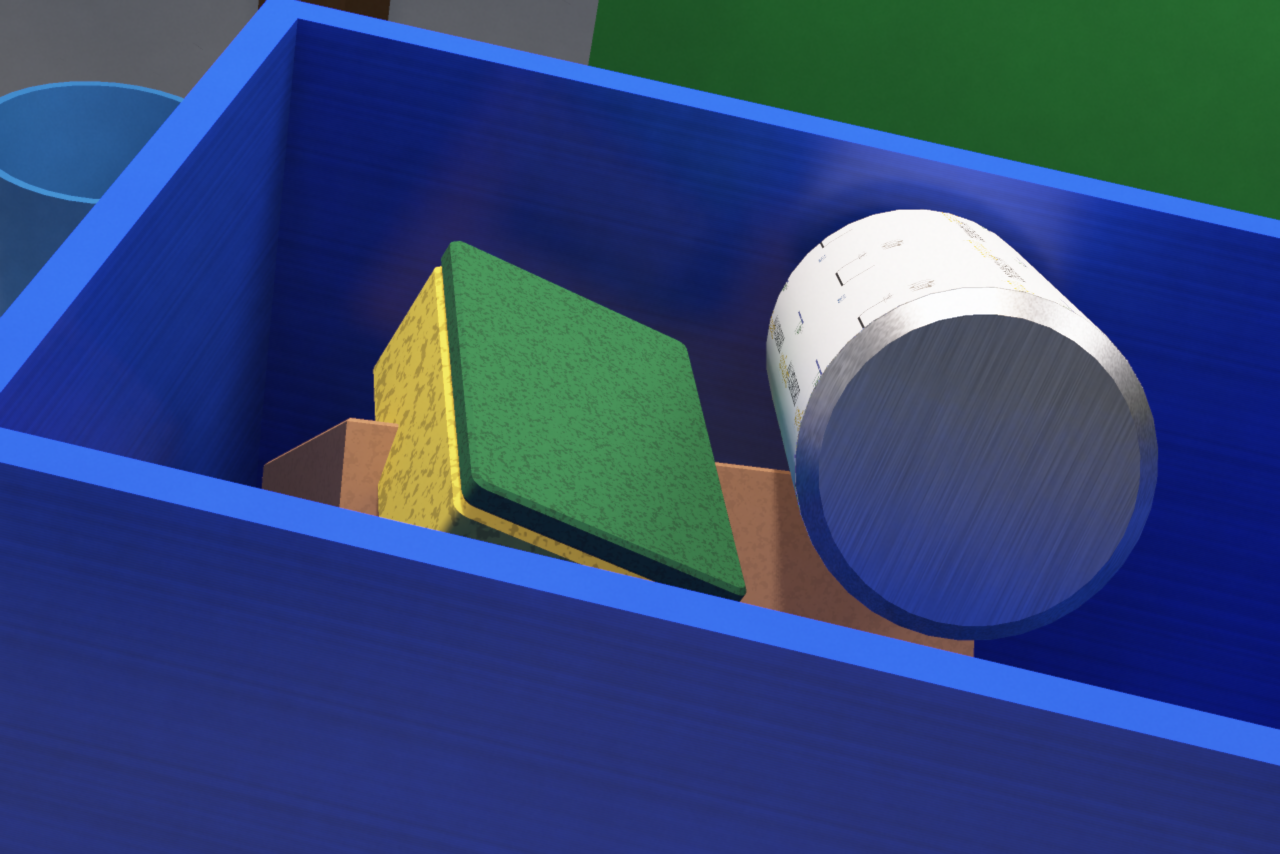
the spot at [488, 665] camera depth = 386 millimeters
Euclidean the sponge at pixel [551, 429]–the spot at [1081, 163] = 605 millimeters
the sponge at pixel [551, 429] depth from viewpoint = 462 millimeters
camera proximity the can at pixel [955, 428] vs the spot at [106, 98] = The can at pixel [955, 428]
